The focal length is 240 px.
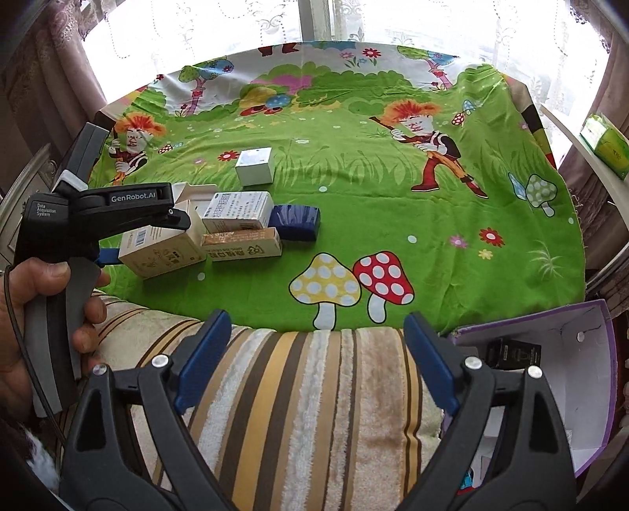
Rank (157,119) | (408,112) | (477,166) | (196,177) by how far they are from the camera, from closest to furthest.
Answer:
(477,166)
(196,177)
(408,112)
(157,119)

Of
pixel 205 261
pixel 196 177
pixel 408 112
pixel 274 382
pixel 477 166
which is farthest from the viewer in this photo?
pixel 408 112

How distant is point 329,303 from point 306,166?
0.198m

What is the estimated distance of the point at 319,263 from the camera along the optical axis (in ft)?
0.774

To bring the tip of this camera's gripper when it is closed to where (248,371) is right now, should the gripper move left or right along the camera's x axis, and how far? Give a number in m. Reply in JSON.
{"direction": "left", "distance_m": 0.042}

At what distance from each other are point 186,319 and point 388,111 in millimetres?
465

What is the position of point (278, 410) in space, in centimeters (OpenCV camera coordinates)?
(-2.1, 8.6, 10.3)

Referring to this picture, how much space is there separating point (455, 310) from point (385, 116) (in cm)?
36.7

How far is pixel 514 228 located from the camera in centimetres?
23.4

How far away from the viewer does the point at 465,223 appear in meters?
0.249

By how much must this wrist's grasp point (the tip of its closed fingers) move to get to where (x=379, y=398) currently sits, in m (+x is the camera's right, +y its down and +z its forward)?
(0.033, 0.049, -0.017)

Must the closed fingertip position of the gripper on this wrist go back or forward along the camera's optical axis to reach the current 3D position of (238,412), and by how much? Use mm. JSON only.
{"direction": "back", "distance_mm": 30}

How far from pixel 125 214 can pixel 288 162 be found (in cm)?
24.5

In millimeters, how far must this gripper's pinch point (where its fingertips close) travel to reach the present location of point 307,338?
44

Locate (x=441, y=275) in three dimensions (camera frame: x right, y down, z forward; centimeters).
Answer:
(12.0, 3.0, 21.4)

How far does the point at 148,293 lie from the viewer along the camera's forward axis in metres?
0.227

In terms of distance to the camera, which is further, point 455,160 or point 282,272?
point 455,160

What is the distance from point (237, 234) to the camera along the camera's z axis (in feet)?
0.743

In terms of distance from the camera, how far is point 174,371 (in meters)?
0.063

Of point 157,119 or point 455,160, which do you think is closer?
point 455,160

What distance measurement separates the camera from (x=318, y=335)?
16.6cm

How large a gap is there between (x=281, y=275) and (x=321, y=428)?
15.4cm

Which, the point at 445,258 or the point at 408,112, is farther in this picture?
the point at 408,112

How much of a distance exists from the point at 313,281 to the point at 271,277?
0.042 m

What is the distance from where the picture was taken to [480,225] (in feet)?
0.803

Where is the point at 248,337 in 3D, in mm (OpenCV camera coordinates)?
(-50, 66, 158)

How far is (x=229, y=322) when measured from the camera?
10.7cm
